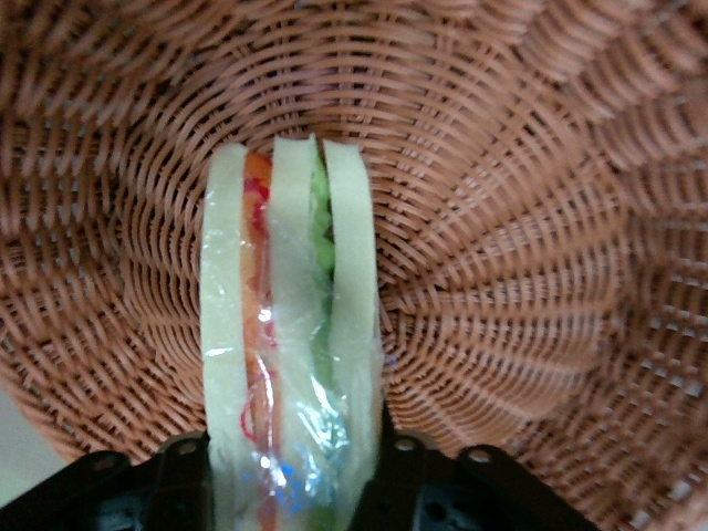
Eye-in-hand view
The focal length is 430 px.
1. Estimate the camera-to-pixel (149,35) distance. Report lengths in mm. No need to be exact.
136 millimeters
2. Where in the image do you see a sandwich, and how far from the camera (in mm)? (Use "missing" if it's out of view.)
(291,365), 114 millimeters
